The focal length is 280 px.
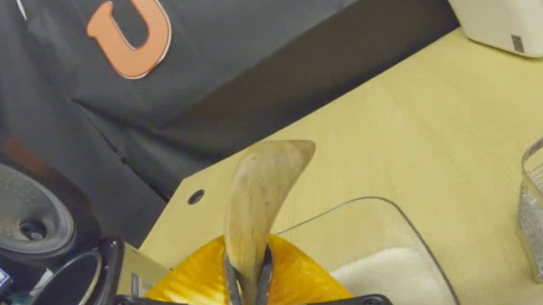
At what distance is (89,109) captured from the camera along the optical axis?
85.7cm

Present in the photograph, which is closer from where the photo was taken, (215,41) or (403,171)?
(403,171)

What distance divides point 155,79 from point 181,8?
242mm

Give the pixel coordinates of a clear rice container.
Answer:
(385, 260)

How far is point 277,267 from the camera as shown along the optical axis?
10.9 centimetres

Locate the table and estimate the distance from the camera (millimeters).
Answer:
[452, 123], 334 millimeters

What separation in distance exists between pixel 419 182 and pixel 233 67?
495 millimetres

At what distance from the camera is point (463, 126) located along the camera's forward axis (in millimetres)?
314

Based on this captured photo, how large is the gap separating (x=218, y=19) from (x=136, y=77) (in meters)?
0.334

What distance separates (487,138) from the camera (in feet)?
0.885

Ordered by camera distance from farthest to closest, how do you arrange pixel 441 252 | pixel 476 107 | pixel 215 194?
pixel 215 194 → pixel 476 107 → pixel 441 252

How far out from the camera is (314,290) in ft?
0.302

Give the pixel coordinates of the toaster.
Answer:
(505, 1)

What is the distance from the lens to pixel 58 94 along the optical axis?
0.815 metres

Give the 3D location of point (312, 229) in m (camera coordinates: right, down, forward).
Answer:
(0.056, 0.116, 0.358)

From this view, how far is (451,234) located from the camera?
8.77 inches

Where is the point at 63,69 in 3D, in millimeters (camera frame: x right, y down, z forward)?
(-737, -323, 753)

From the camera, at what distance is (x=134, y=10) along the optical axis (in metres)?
0.581

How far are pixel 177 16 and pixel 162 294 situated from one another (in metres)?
0.671

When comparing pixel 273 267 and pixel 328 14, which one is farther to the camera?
pixel 328 14

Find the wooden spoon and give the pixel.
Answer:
(261, 191)
